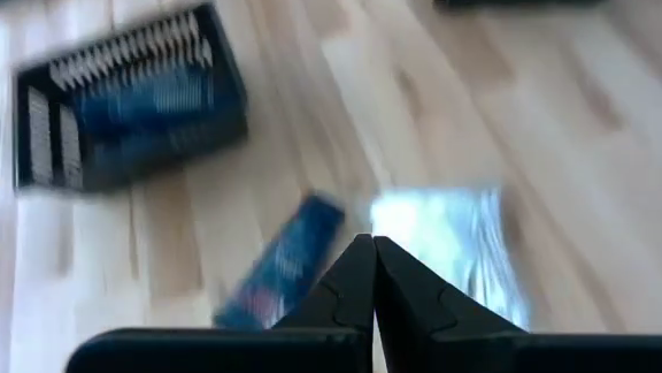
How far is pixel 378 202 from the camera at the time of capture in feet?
0.84

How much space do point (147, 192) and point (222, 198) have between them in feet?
0.20

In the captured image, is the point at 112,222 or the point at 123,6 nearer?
the point at 112,222

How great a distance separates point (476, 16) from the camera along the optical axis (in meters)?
0.31

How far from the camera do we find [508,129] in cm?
26.5

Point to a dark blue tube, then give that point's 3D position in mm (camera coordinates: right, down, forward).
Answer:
(281, 264), at (-30, 47, 224)

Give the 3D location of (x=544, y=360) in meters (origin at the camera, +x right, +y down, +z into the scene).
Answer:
(0.020, 0.016, 0.034)

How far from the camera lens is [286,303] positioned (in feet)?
0.73

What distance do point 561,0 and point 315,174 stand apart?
9.67 inches

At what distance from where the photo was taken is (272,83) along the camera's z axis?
0.31 metres

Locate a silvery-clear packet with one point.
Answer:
[456, 248]

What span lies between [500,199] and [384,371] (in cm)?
13.1

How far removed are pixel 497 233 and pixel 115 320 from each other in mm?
254

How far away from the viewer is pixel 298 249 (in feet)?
0.74

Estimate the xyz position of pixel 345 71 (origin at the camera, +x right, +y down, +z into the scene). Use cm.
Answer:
(1.2, -9.4, 30.7)

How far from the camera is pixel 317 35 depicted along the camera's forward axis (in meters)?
0.33

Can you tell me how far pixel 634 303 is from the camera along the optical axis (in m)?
0.21

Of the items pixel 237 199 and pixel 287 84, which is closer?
pixel 237 199

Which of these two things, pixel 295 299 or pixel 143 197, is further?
pixel 143 197
